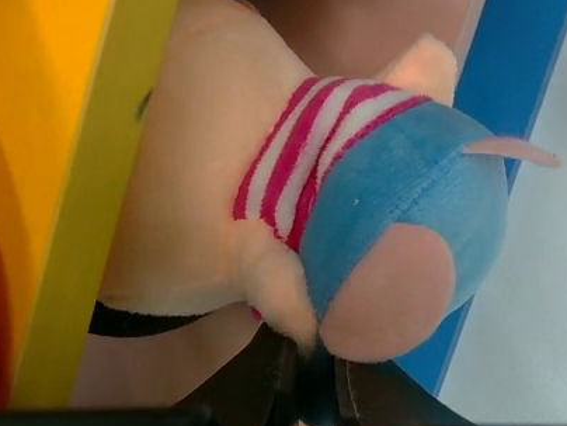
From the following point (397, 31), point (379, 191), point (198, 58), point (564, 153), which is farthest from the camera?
point (564, 153)

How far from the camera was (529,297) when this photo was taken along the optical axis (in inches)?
11.71

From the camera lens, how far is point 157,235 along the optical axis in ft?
0.443

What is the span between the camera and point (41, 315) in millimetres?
89

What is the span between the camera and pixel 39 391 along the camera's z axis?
0.092 m

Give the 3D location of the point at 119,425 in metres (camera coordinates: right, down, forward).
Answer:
(-0.010, 0.013, 0.034)

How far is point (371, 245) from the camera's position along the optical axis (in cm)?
11.1

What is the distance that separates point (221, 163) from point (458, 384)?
0.243 m

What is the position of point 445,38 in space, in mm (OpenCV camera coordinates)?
(57, -61, 194)

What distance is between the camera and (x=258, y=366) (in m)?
0.095

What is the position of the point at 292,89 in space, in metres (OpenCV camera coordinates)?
(0.003, -0.033, 0.149)

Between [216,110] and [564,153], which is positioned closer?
[216,110]

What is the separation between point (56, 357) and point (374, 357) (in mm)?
56

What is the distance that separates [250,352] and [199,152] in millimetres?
53

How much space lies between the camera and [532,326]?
295mm

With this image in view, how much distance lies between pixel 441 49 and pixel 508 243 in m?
0.168

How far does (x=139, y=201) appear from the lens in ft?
0.437

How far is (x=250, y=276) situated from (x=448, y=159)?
52mm

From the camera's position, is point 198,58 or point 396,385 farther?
point 198,58

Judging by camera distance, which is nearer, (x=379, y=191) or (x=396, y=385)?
(x=396, y=385)

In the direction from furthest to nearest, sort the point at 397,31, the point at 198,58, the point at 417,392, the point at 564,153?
1. the point at 564,153
2. the point at 397,31
3. the point at 198,58
4. the point at 417,392

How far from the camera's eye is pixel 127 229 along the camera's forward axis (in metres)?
0.136

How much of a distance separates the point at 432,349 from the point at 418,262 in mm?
233
